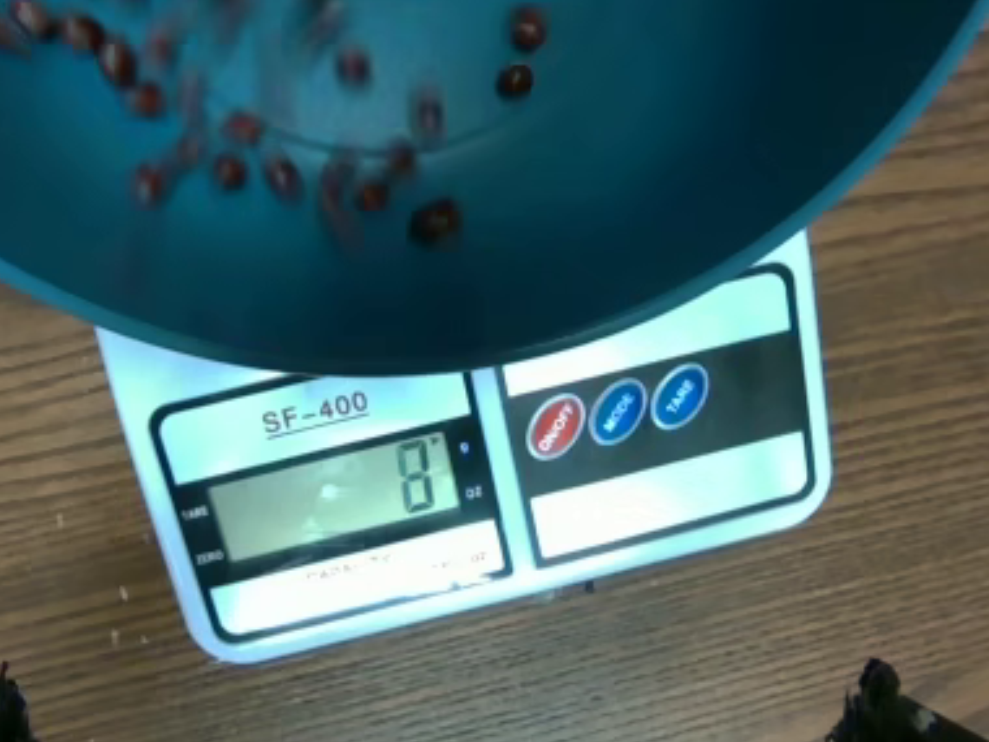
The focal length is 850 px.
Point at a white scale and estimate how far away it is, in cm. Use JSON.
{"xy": [376, 503], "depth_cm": 18.7}
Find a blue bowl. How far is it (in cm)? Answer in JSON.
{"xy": [740, 76], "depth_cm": 14.3}
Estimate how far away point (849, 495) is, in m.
0.214
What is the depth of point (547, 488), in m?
0.191
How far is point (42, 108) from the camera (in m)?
0.140
